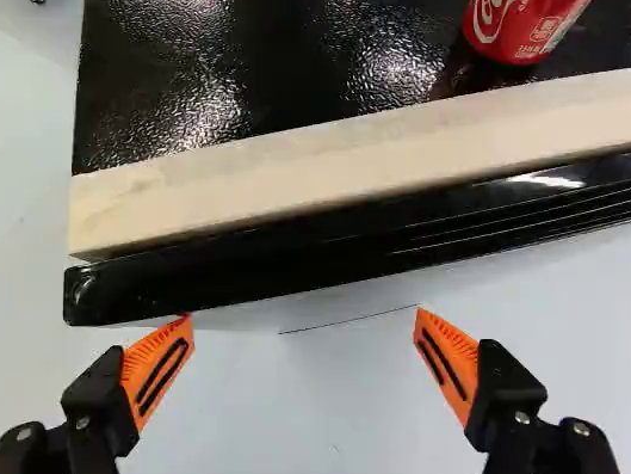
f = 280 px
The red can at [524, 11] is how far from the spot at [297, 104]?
approximately 125 millimetres
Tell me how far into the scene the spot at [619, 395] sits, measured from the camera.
approximately 831 millimetres
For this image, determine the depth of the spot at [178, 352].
approximately 157 millimetres
